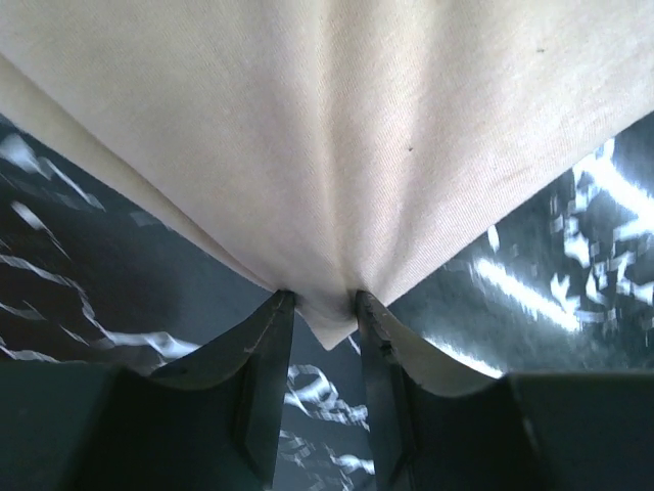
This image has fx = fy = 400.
Prompt: What's the straight distance from the surface at (581, 140) over to the surface at (106, 273), in inches?
Response: 6.5 in.

Prompt: Compute the depth of the surface at (162, 53) in camera coordinates. Report lengths in inches.
Response: 3.9 in.

Prompt: Does the surface at (287, 151) appear closer to the camera than the surface at (431, 265) in this picture?
Response: Yes.

Prompt: Tell me the distance between the surface at (273, 391) and the surface at (287, 151). Report lengths in inches.
Response: 2.8 in.

Prompt: what depth is the surface at (581, 140) at
Report lengths in inches.
Response: 4.8 in.

Prompt: In three-dimensional space, how far apart are the surface at (431, 265) and the surface at (162, 53), in inches?
Response: 4.1 in.

Prompt: Which of these two is further from the camera: the surface at (106, 273), the surface at (82, 37)?
Response: The surface at (106, 273).

Prompt: Depth of the surface at (273, 391) from the viewer, in inches?
Response: 4.8 in.

